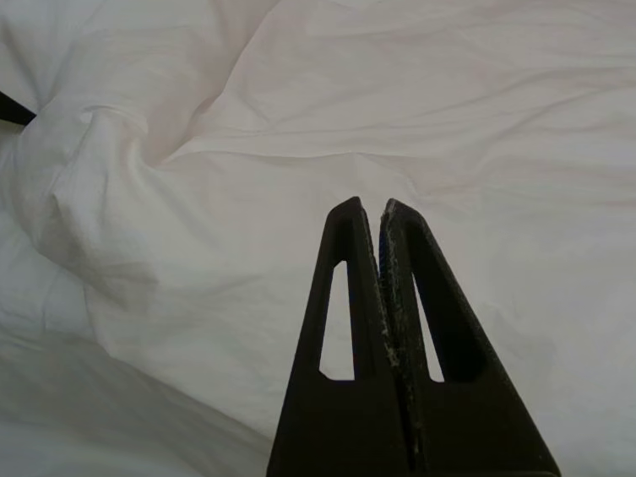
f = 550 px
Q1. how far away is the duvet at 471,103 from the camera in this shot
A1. It's about 0.538 meters away.

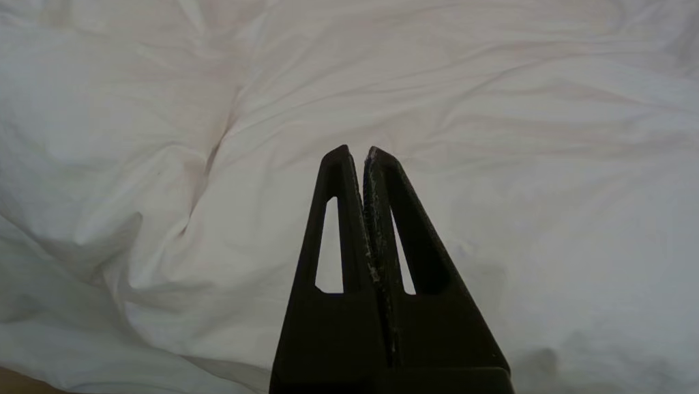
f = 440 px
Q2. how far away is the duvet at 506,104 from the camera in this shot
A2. It's about 0.477 meters away.

